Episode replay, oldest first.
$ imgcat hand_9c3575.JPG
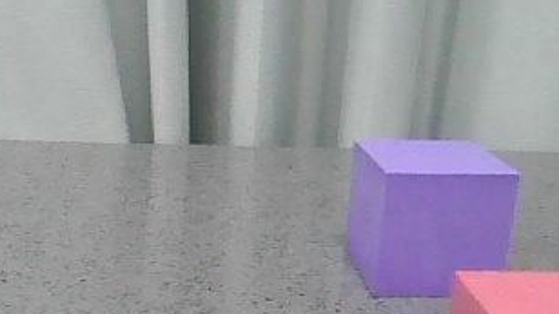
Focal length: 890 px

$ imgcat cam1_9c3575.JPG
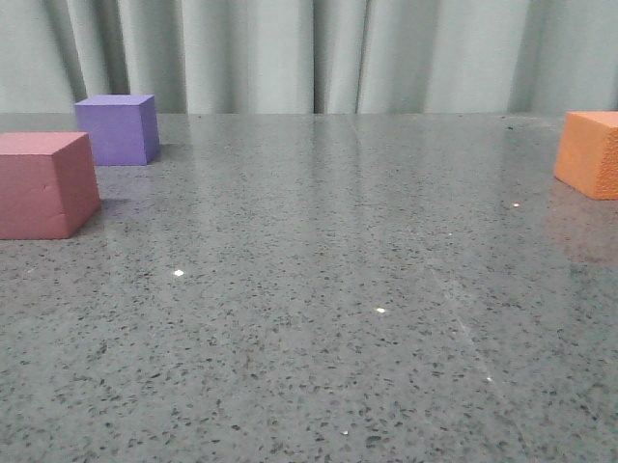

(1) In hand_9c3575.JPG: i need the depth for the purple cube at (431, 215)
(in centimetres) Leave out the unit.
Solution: 39.7
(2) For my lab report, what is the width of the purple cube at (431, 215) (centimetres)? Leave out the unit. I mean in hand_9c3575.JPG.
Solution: 7.9
